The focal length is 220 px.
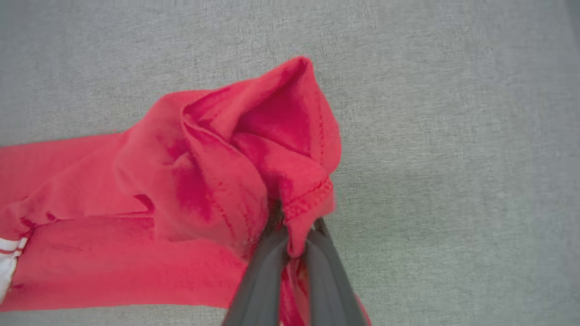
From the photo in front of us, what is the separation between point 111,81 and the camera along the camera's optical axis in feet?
0.625

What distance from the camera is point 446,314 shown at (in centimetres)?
14.4

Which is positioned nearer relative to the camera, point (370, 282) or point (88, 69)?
point (370, 282)

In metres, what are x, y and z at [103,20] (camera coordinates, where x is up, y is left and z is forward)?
(0.135, 0.177, 0.205)

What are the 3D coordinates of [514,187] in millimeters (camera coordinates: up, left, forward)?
(-17, -150, 143)

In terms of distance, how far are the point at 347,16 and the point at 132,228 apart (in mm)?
226

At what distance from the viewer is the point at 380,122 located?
0.156 metres

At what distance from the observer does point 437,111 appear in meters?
0.153

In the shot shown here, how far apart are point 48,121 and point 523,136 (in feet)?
1.249

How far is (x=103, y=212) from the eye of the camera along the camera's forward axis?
0.515ft

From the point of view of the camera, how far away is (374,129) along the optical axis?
0.513ft

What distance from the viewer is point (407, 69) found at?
15.9 cm

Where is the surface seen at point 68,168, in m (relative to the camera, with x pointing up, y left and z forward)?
(-0.005, 0.166, 0.164)

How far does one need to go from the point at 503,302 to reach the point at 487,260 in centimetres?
3.1

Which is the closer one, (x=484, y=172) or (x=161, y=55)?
(x=484, y=172)

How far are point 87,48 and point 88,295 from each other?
8.57 inches

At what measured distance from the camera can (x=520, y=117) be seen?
0.480ft

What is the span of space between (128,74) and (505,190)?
0.300 metres

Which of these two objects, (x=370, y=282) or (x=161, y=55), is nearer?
(x=370, y=282)

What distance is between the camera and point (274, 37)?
0.578 feet

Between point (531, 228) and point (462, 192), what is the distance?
5.3 centimetres
